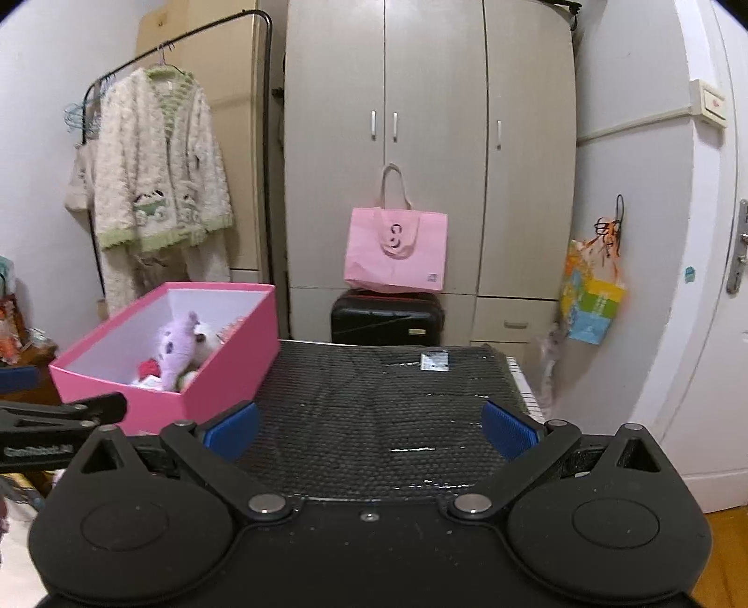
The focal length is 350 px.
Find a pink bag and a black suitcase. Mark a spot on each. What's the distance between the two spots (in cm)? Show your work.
Pink bag: at (396, 252), depth ≈ 107.4 cm
Black suitcase: at (362, 317), depth ≈ 107.0 cm
Gap across the image ≈ 23.0 cm
Depth gap = 107.4 - 107.0 = 0.4 cm
Total distance = √(gap across the image² + depth gap²) = √(23.0² + 0.4²) = 23.0 cm
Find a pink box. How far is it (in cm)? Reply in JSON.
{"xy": [102, 364], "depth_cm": 35.9}
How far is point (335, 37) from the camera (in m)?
0.891
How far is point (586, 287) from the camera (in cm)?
78.5
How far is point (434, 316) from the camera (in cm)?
105.9
